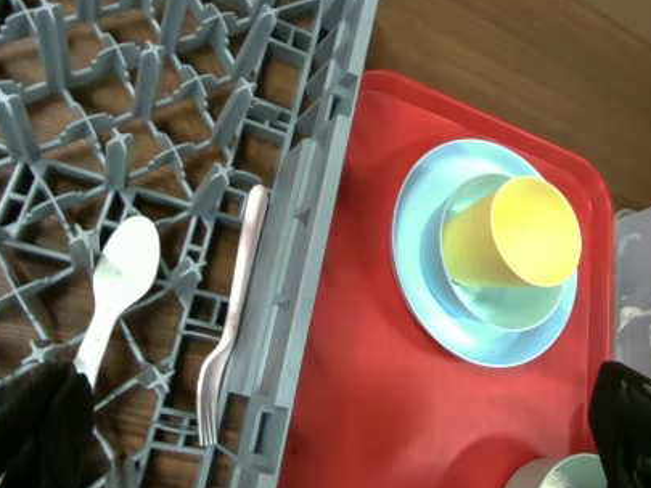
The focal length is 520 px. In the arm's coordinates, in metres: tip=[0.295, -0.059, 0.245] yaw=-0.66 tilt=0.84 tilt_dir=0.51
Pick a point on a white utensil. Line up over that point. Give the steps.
White utensil: at (209, 378)
Where the gripper would land: (173, 371)
Gap right in the picture: about 0.020 m
Gap up in the picture: about -0.003 m
Picture right, in the arm's axes = (cos(yaw), sin(yaw)) = (cos(-0.66), sin(-0.66)) = (0.790, -0.613)
Picture up, in the arm's axes = (-sin(yaw), cos(yaw)) = (0.613, 0.790)
Move = gap right * picture right + gap up * picture up = 0.020 * (0.790, -0.613) + (-0.003) * (0.613, 0.790) = (0.014, -0.015) m
Target = tip + move = (0.295, -0.059) + (0.014, -0.015) = (0.309, -0.074) m
Distance to move = sqrt(0.014^2 + (-0.015)^2) = 0.021 m
Lined up to begin with (within 0.02 m)? 0.021 >= 0.02, so no
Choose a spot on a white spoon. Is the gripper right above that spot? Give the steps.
White spoon: at (127, 262)
Where the gripper would land: (173, 371)
Gap right in the picture: about -0.034 m
Gap up in the picture: about 0.058 m
Picture right, in the arm's axes = (cos(yaw), sin(yaw)) = (cos(-0.66), sin(-0.66)) = (0.790, -0.613)
Picture up, in the arm's axes = (-sin(yaw), cos(yaw)) = (0.613, 0.790)
Move = gap right * picture right + gap up * picture up = -0.034 * (0.790, -0.613) + 0.058 * (0.613, 0.790) = (0.009, 0.067) m
Target = tip + move = (0.295, -0.059) + (0.009, 0.067) = (0.304, 0.008) m
Distance to move = sqrt(0.009^2 + 0.067^2) = 0.068 m
Lined up (within 0.02 m)? 0.068 >= 0.02, so no
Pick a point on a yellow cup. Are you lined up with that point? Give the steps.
Yellow cup: at (510, 238)
Where the gripper would land: (173, 371)
Gap right in the picture: about 0.192 m
Gap up in the picture: about 0.086 m
Picture right, in the arm's axes = (cos(yaw), sin(yaw)) = (cos(-0.66), sin(-0.66)) = (0.790, -0.613)
Picture up, in the arm's axes = (-sin(yaw), cos(yaw)) = (0.613, 0.790)
Move = gap right * picture right + gap up * picture up = 0.192 * (0.790, -0.613) + 0.086 * (0.613, 0.790) = (0.204, -0.050) m
Target = tip + move = (0.295, -0.059) + (0.204, -0.050) = (0.499, -0.109) m
Distance to move = sqrt(0.204^2 + (-0.050)^2) = 0.210 m
Lined up (within 0.02 m)? 0.210 >= 0.02, so no
